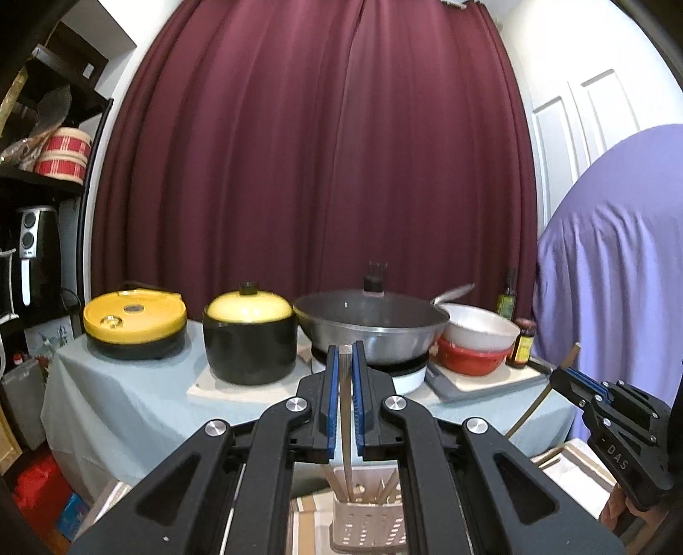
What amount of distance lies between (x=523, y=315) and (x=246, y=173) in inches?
43.48

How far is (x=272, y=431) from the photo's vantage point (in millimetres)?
66

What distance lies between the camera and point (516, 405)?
1.502 feet

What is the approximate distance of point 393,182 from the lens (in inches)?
32.40

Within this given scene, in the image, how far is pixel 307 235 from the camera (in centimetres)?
87.5

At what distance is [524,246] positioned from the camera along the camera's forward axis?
76.4 cm

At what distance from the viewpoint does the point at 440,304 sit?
0.694 metres

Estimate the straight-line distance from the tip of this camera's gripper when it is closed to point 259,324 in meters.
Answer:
0.377

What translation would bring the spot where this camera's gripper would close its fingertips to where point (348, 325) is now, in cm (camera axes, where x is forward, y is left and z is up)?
(29.0, -0.7, -2.7)

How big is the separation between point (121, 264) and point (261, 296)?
69.7cm

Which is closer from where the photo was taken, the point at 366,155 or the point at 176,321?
the point at 176,321

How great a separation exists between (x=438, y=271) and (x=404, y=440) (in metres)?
0.905

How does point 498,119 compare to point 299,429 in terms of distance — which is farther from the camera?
point 498,119

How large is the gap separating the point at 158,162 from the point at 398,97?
92.0cm

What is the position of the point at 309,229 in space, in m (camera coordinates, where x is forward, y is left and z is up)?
(0.871, 0.121, 0.196)

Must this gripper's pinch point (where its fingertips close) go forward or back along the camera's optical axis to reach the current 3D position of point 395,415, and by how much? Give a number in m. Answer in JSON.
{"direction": "back", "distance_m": 0.056}

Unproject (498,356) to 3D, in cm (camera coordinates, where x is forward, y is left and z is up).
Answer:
(50.9, -34.9, -15.6)

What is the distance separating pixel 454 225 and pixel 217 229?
85.3cm

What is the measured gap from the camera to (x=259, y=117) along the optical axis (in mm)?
746

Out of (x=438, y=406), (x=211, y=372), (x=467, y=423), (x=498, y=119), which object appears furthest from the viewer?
(x=498, y=119)

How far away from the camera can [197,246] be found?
30.85 inches

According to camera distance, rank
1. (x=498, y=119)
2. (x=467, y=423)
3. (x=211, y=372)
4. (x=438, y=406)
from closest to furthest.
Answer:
1. (x=467, y=423)
2. (x=438, y=406)
3. (x=211, y=372)
4. (x=498, y=119)

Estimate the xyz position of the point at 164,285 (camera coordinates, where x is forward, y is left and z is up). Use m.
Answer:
(0.809, 0.668, 0.007)

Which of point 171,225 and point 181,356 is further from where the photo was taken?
point 171,225

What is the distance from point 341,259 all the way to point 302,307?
36.3 centimetres

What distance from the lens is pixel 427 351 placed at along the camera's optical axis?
515 millimetres

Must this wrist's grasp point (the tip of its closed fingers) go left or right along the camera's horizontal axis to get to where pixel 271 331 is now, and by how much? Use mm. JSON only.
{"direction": "left", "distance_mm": 142}
